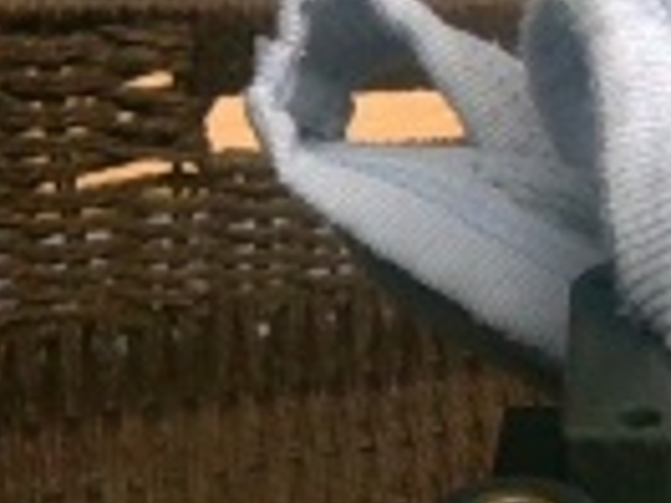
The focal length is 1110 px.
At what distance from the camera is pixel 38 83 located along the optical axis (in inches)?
11.40

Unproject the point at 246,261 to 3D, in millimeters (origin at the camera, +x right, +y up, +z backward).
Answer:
(-24, -3, -348)

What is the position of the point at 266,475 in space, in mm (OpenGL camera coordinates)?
(-18, -64, -327)

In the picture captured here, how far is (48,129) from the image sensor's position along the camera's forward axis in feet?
0.987

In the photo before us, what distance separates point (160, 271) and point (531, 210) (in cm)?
23.4

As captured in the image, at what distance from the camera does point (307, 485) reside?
12.80 inches

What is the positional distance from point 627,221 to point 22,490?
261 millimetres

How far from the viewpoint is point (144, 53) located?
11.32 inches

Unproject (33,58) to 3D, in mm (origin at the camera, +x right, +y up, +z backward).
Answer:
(-67, 44, -284)

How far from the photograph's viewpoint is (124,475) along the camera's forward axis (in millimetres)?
325

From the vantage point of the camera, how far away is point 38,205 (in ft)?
1.046

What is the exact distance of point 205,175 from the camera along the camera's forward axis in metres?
0.321

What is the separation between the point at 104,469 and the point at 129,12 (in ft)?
0.412

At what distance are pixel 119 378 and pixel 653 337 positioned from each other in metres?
0.272

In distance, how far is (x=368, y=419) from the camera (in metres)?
0.341

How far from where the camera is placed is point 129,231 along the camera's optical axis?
33.0 centimetres
